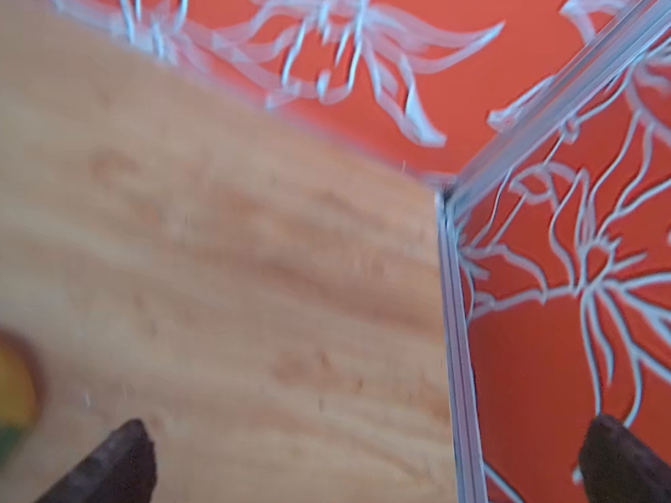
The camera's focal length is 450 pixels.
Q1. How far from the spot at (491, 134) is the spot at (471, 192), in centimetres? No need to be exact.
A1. about 9 centimetres

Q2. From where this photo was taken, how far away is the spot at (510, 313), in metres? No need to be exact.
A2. about 0.52 metres

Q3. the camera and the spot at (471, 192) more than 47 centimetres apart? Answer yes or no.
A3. yes

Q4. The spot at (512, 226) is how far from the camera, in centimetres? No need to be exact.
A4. about 55 centimetres

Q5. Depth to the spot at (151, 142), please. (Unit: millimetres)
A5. about 437 millimetres

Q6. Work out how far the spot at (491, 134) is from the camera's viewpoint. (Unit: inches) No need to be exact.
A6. about 23 inches

